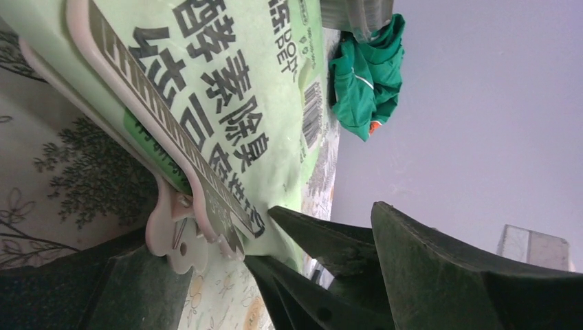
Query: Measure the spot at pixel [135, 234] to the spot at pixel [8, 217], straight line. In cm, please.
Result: 3.2
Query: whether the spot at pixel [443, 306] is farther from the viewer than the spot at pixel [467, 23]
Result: No
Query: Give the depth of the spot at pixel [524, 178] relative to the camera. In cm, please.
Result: 66.7
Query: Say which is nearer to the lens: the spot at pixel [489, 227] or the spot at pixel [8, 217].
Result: spot at pixel [8, 217]
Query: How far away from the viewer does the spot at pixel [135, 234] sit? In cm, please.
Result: 9.7
